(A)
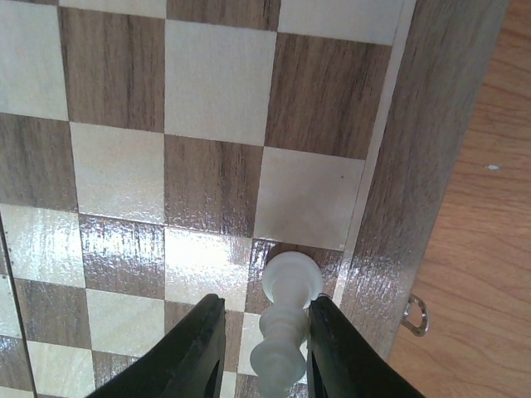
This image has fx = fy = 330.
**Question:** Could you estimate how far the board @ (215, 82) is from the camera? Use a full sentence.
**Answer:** Along the camera's viewing axis, the board @ (215, 82) is 3.5 inches out.

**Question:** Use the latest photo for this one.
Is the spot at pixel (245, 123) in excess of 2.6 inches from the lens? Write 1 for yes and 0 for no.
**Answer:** 1

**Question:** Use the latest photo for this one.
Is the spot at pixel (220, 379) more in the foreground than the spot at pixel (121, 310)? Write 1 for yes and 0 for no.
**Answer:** 1

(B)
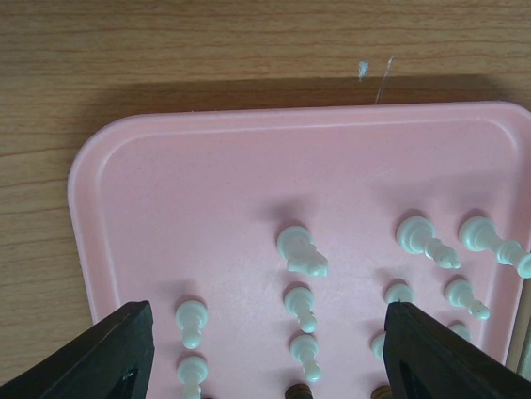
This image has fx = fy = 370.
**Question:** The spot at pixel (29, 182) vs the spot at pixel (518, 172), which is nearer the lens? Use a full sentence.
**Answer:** Checking the spot at pixel (29, 182) against the spot at pixel (518, 172), the one with less depth is the spot at pixel (29, 182).

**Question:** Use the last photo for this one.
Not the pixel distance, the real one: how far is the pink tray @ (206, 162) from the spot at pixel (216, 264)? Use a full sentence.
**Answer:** Going straight from the pink tray @ (206, 162) to the spot at pixel (216, 264) covers 2.0 inches.

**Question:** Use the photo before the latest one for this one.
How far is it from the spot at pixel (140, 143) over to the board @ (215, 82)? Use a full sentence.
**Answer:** The distance of the spot at pixel (140, 143) from the board @ (215, 82) is about 1.2 inches.

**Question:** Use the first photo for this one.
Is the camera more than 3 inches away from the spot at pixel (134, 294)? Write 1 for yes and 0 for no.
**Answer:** 1

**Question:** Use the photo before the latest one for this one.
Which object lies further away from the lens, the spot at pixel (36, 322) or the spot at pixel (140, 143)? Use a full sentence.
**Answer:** Of the two, the spot at pixel (36, 322) and the spot at pixel (140, 143), the farther is the spot at pixel (36, 322).

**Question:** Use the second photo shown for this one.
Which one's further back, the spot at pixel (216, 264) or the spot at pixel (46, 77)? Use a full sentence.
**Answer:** Of the two, the spot at pixel (216, 264) and the spot at pixel (46, 77), the farther is the spot at pixel (216, 264).

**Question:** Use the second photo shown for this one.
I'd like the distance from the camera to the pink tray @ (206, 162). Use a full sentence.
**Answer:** Along the camera's viewing axis, the pink tray @ (206, 162) is 6.4 inches out.

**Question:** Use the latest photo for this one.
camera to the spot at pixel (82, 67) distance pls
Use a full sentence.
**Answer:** The z-distance from the camera to the spot at pixel (82, 67) is 5.7 inches.

